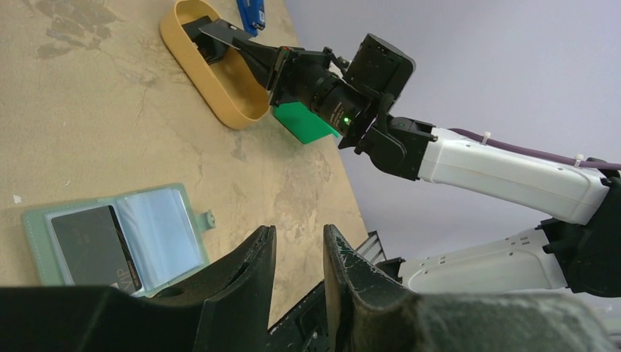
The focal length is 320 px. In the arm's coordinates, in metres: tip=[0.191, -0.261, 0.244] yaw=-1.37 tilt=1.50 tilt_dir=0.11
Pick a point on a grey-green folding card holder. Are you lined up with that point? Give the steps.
Grey-green folding card holder: at (119, 241)
Going straight down, the gripper lands at: (79, 305)
Offset right in the image: about 0.006 m
Offset up in the image: about 0.057 m
Image right, in the arm's axes = (cos(yaw), sin(yaw)) = (cos(-1.37), sin(-1.37)) = (0.199, -0.980)
Image up, in the arm's axes = (-sin(yaw), cos(yaw)) = (0.980, 0.199)
Move = offset right * image right + offset up * image up = 0.006 * (0.199, -0.980) + 0.057 * (0.980, 0.199) = (0.057, 0.005) m
Goal = tip + move = (0.191, -0.261) + (0.057, 0.005) = (0.248, -0.256) m
Distance to move = sqrt(0.057^2 + 0.005^2) = 0.057 m
Lined up (within 0.02 m)? 0.057 >= 0.02, so no
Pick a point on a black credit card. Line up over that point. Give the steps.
Black credit card: at (87, 229)
Going straight down, the gripper lands at: (79, 305)
Offset right in the image: about -0.023 m (measured parallel to the ground, though from here the point appears right of the landing spot)
Offset up in the image: about 0.057 m
Image right, in the arm's axes = (cos(yaw), sin(yaw)) = (cos(-1.37), sin(-1.37)) = (0.199, -0.980)
Image up, in the arm's axes = (-sin(yaw), cos(yaw)) = (0.980, 0.199)
Move = offset right * image right + offset up * image up = -0.023 * (0.199, -0.980) + 0.057 * (0.980, 0.199) = (0.051, 0.034) m
Goal = tip + move = (0.191, -0.261) + (0.051, 0.034) = (0.242, -0.227) m
Distance to move = sqrt(0.051^2 + 0.034^2) = 0.061 m
Lined up to begin with (within 0.02 m)? 0.061 >= 0.02, so no
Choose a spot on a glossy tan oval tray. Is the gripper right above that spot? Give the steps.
Glossy tan oval tray: at (216, 83)
Going straight down, the gripper lands at: (79, 305)
Offset right in the image: about 0.035 m
Offset up in the image: about 0.289 m
Image right, in the arm's axes = (cos(yaw), sin(yaw)) = (cos(-1.37), sin(-1.37)) = (0.199, -0.980)
Image up, in the arm's axes = (-sin(yaw), cos(yaw)) = (0.980, 0.199)
Move = offset right * image right + offset up * image up = 0.035 * (0.199, -0.980) + 0.289 * (0.980, 0.199) = (0.290, 0.023) m
Goal = tip + move = (0.191, -0.261) + (0.290, 0.023) = (0.481, -0.238) m
Distance to move = sqrt(0.290^2 + 0.023^2) = 0.291 m
Lined up (within 0.02 m)? 0.291 >= 0.02, so no
